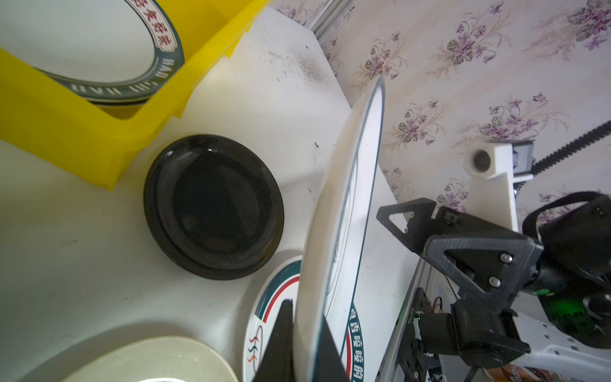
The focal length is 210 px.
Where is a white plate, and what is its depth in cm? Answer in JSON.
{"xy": [107, 46], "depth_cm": 19.9}
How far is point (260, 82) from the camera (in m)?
0.378
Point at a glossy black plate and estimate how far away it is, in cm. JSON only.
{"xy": [213, 199], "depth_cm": 23.2}
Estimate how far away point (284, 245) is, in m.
0.281
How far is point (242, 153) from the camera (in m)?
0.265
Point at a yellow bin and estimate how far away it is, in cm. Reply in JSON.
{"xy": [52, 123], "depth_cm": 11.4}
